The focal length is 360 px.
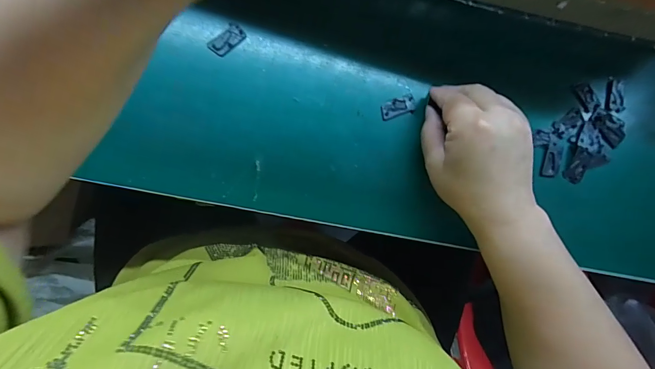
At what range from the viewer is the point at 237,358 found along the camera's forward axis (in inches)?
7.33

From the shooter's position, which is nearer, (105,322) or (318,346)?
(105,322)

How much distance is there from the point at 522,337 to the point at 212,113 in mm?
335

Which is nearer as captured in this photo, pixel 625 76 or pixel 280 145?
pixel 280 145

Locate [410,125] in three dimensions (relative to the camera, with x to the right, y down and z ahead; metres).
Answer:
(0.080, -0.057, 0.347)

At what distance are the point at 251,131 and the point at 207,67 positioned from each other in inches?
2.83

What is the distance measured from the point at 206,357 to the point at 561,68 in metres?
0.492

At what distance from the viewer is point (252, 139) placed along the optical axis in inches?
13.16

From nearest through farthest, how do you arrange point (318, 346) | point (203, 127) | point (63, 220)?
point (318, 346) < point (203, 127) < point (63, 220)

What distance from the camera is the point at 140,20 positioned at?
0.149m

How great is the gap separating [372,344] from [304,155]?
0.180 meters

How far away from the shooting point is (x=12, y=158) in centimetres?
18.0

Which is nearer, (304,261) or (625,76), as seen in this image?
(304,261)

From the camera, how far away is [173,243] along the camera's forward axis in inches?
16.29

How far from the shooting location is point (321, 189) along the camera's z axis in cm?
34.1

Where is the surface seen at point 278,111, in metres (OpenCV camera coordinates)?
(-0.046, -0.069, 0.338)

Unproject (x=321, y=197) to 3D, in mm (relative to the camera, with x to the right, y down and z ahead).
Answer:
(-6, 13, 340)

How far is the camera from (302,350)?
0.210 metres

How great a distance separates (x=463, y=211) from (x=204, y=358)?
219 millimetres

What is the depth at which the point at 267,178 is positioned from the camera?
33.2 cm

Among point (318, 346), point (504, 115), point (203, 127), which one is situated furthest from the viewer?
point (203, 127)

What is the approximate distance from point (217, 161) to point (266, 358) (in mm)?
189

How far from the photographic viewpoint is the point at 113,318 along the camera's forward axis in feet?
0.592
